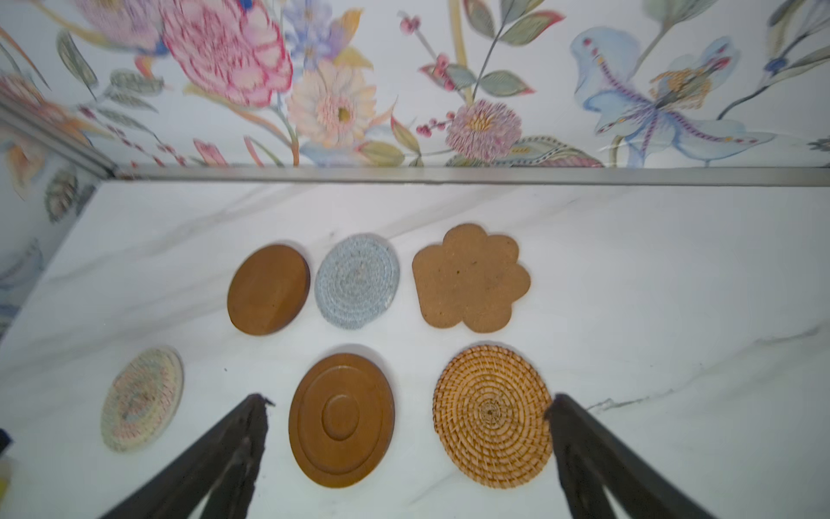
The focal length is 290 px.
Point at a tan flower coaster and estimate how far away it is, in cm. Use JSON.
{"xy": [471, 280], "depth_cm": 31.5}
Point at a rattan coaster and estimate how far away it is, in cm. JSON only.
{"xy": [491, 398], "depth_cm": 26.9}
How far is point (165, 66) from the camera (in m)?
0.36
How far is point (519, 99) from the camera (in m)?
0.32
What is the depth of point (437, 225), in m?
0.36
